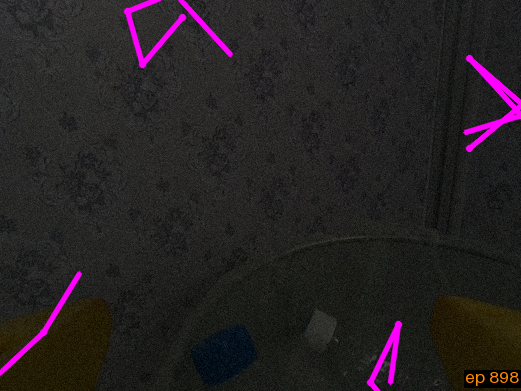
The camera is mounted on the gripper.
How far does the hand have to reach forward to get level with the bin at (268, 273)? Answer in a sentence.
In the gripper's forward direction, the gap from the tips to the bin at (268, 273) measures 0.137 m.
